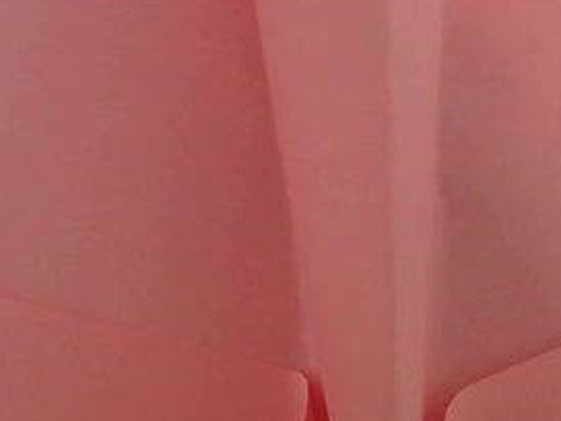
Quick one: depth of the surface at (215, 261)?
3.8 inches
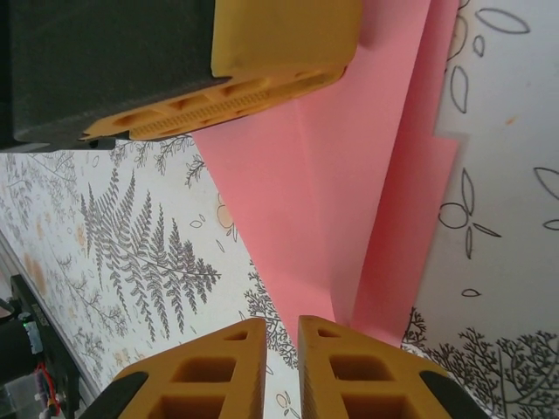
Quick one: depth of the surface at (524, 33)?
2.7 inches
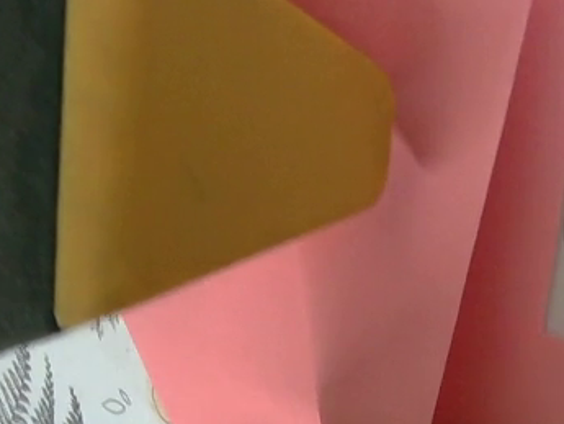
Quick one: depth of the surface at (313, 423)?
4.0 inches
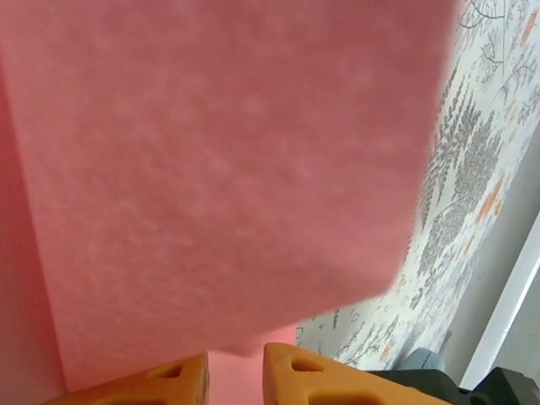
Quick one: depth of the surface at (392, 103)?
2.5 inches
